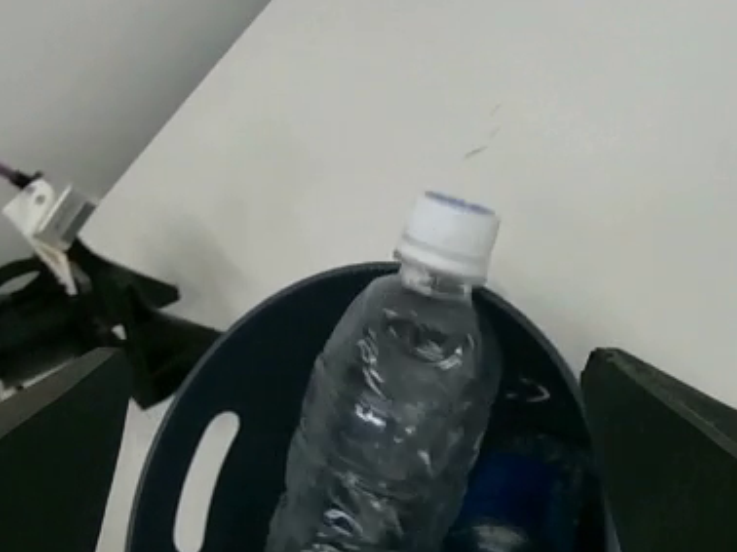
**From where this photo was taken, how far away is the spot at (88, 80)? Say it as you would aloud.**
eighty-seven centimetres

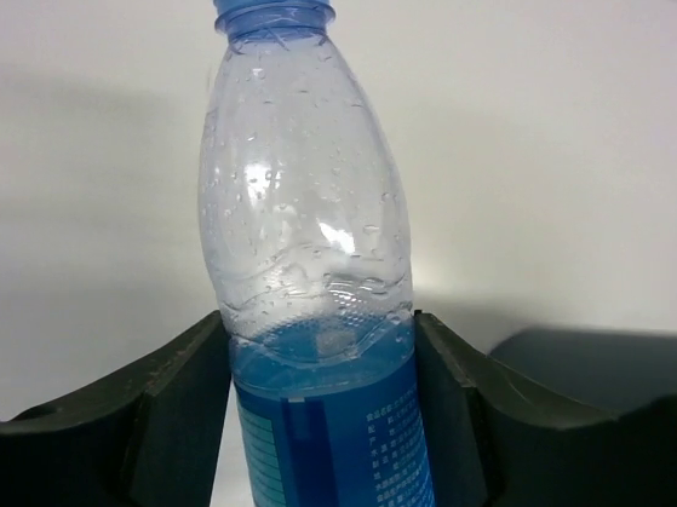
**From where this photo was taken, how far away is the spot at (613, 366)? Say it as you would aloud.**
twenty-four centimetres

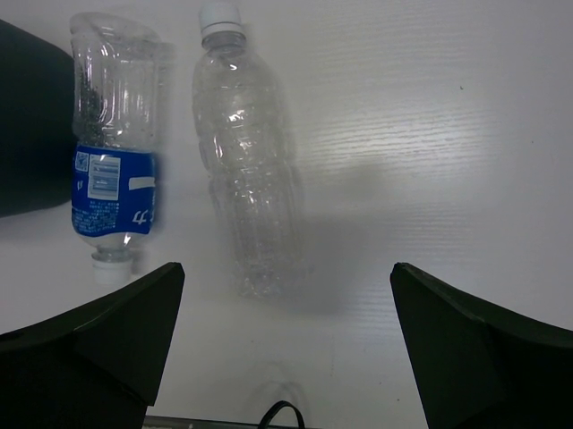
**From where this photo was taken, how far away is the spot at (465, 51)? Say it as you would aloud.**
twenty-five centimetres

